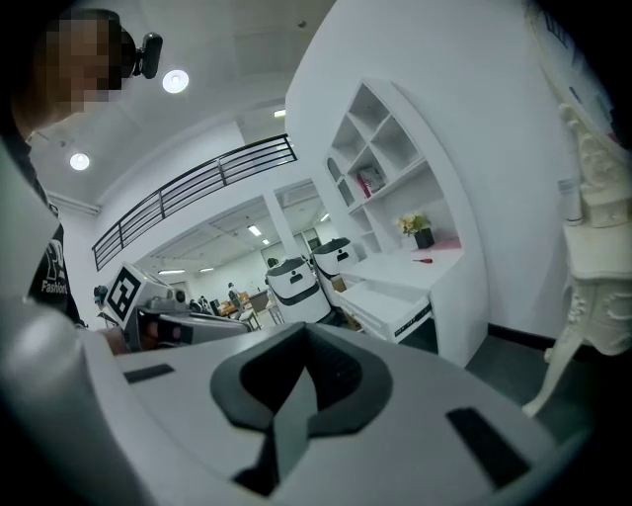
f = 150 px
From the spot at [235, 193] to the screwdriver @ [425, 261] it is 2.9 m.
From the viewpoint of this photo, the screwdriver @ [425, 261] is 0.7 m away.
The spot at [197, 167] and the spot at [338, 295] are 3.7 m apart.
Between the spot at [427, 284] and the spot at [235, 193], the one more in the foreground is the spot at [427, 284].
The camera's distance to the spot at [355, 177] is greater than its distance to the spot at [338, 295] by 0.3 m.
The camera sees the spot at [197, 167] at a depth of 2.5 m.
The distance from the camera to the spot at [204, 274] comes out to 5.0 m.
